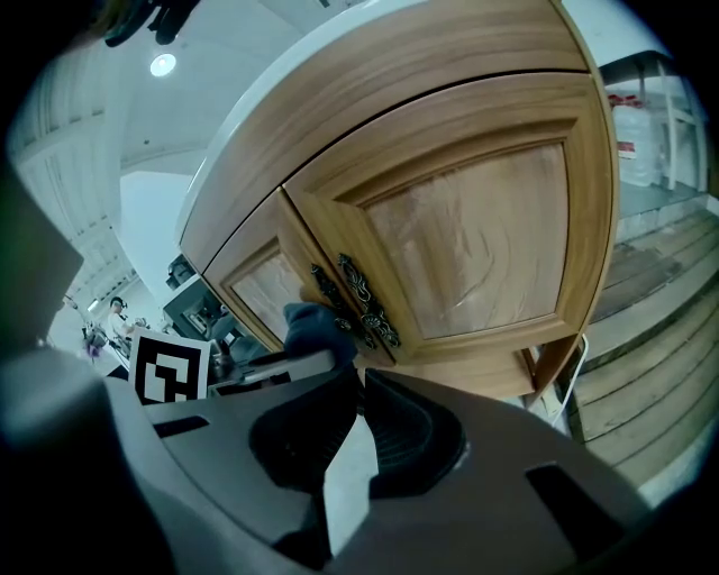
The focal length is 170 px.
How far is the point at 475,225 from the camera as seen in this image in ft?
0.38

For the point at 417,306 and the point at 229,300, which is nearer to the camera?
the point at 417,306

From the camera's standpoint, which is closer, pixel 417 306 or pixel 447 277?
pixel 447 277

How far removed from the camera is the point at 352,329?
0.20 m

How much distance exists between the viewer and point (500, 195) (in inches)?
3.78

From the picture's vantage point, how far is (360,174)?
0.11 m

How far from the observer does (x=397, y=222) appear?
132mm

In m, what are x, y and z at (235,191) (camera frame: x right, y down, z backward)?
(-0.129, -0.099, -0.138)

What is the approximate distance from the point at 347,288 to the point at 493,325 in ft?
0.57

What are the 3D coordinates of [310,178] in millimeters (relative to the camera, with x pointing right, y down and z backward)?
(-39, -86, -117)

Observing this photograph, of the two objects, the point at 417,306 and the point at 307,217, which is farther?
the point at 417,306

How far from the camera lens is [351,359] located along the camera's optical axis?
195 mm

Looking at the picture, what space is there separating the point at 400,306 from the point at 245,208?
194 mm

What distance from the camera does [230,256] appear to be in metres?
0.20

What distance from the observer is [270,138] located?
10.2cm

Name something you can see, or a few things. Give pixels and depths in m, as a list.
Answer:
- handles (362, 298): 0.176 m
- cloth (317, 326): 0.185 m

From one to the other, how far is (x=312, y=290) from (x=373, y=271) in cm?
8.2

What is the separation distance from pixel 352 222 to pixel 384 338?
0.15m
